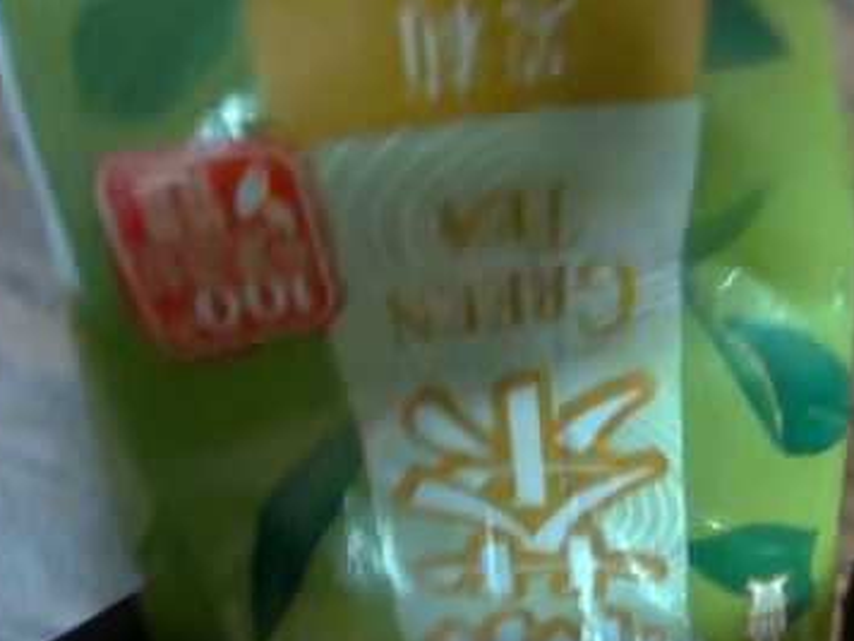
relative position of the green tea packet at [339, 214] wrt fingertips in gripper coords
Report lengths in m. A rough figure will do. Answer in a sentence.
It needs 0.02 m to the left, 0.05 m up and 0.01 m back.
